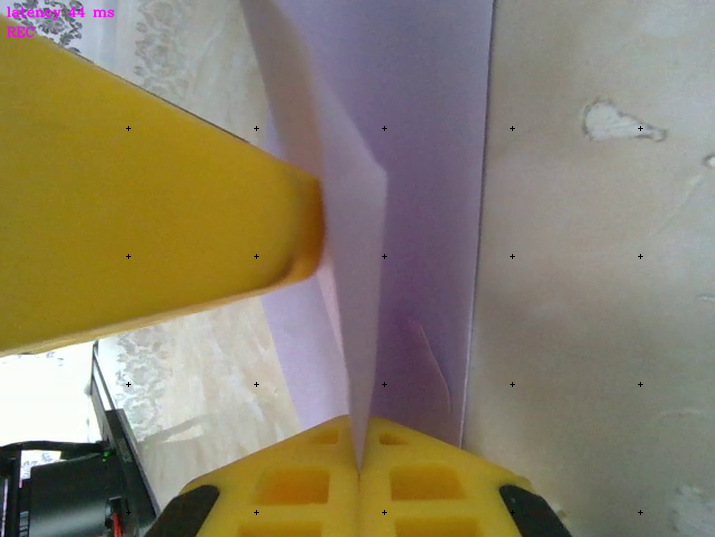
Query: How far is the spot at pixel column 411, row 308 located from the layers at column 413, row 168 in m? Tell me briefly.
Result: About 0.031 metres apart.
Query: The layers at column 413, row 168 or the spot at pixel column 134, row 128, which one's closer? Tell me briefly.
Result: The nearer one is the spot at pixel column 134, row 128.
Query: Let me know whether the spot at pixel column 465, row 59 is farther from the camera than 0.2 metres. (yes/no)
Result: No
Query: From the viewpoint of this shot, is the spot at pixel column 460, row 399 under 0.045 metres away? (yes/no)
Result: No
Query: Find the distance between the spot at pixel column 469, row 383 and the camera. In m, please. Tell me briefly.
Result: The camera is 0.084 metres from the spot at pixel column 469, row 383.
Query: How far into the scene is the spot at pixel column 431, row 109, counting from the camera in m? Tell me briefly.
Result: About 0.095 metres.
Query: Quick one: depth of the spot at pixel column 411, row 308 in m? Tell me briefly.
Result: Close to 0.099 metres.
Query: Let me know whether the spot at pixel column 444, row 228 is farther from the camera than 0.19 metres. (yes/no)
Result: No
